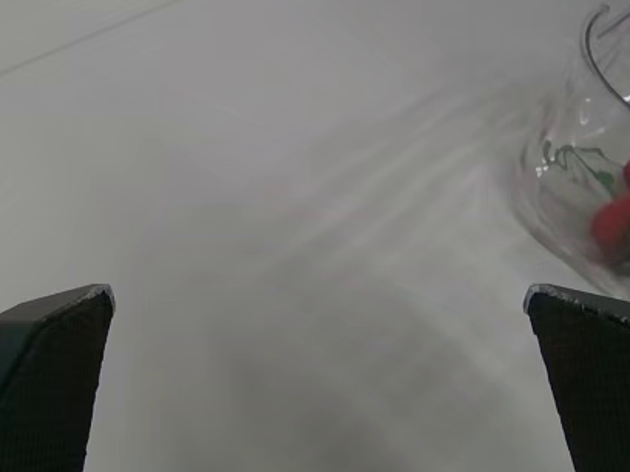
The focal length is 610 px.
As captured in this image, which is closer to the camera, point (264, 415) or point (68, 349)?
point (68, 349)

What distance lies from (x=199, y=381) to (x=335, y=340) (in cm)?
4.9

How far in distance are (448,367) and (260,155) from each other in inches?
4.46

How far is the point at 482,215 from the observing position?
0.254m

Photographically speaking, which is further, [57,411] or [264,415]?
[264,415]

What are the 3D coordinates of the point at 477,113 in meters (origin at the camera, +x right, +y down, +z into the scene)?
(0.074, -0.056, 0.285)

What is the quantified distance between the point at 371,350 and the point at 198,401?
6.2 cm

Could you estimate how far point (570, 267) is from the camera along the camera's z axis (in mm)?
245

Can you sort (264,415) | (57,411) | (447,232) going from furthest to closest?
(447,232) → (264,415) → (57,411)

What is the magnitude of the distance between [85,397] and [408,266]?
0.543 feet

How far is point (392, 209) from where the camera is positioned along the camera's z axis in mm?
249

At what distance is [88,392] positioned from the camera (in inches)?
3.38

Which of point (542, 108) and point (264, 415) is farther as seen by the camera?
point (542, 108)

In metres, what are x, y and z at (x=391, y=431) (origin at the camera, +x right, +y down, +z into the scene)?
(0.024, 0.062, 0.194)

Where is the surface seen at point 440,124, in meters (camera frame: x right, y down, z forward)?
(0.056, -0.050, 0.279)

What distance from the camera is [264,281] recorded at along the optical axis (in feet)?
0.718

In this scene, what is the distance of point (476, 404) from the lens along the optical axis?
20.4 cm

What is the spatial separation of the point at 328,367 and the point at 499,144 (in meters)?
0.136

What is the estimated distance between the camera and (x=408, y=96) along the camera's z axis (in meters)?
0.288

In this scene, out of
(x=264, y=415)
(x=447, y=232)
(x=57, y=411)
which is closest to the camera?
(x=57, y=411)

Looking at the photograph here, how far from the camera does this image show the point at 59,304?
8.1cm

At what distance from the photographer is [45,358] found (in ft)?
0.230
